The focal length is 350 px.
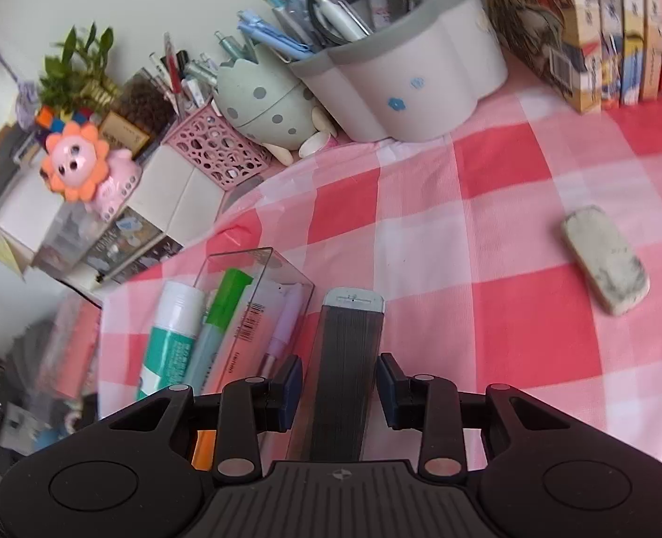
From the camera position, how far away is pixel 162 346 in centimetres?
18.1

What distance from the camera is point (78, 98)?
0.265 m

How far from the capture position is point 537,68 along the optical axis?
7.72 inches

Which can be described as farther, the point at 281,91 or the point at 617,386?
the point at 281,91

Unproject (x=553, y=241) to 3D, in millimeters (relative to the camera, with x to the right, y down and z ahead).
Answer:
(105, -14, 143)

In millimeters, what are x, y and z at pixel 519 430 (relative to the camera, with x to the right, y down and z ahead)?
(41, 35, 63)

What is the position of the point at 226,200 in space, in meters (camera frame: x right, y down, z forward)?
(-0.114, -0.075, 0.369)

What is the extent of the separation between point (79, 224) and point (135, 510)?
13.97 inches

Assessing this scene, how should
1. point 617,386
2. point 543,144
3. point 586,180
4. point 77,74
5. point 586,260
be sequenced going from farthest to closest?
1. point 77,74
2. point 543,144
3. point 586,180
4. point 586,260
5. point 617,386

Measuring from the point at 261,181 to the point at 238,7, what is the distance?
18.3cm

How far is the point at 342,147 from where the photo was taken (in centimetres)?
27.1

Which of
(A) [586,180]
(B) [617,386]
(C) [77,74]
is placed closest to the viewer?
(B) [617,386]

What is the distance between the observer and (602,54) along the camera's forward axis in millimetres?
125

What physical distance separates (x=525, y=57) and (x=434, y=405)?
0.271 meters

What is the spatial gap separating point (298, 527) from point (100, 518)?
3.3cm

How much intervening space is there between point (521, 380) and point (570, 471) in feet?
0.273

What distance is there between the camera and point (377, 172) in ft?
0.779

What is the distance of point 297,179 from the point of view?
10.82 inches

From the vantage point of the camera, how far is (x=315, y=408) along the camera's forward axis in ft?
0.451

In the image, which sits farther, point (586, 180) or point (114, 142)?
point (114, 142)

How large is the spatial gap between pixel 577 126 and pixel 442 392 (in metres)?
0.185

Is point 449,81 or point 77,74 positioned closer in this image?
point 449,81

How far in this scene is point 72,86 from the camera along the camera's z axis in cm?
25.6
